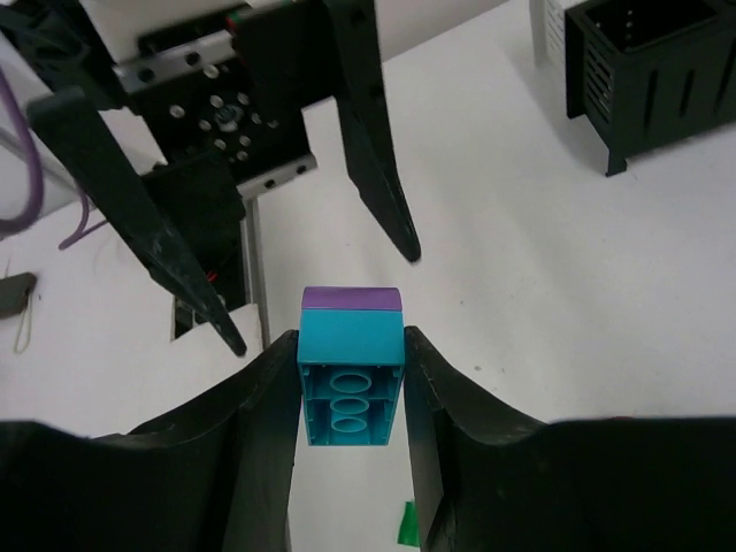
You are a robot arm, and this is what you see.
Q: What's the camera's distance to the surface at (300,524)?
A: That's 40.2 cm.
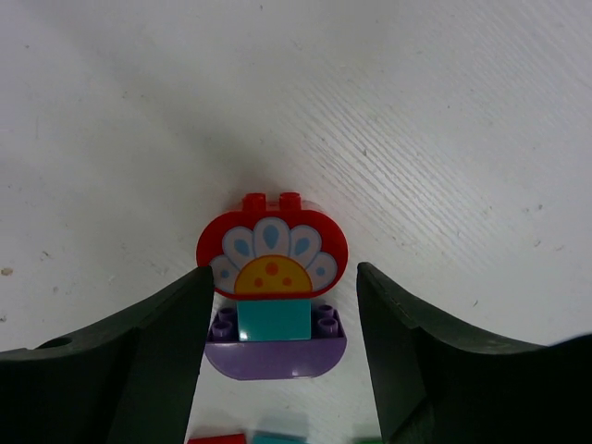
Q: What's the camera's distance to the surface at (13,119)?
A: That's 16.8 cm.
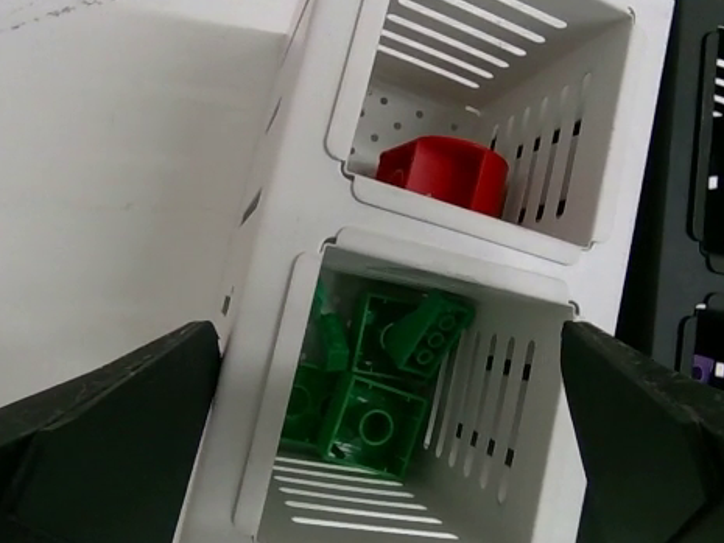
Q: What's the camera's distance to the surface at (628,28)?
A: That's 17.9 cm.
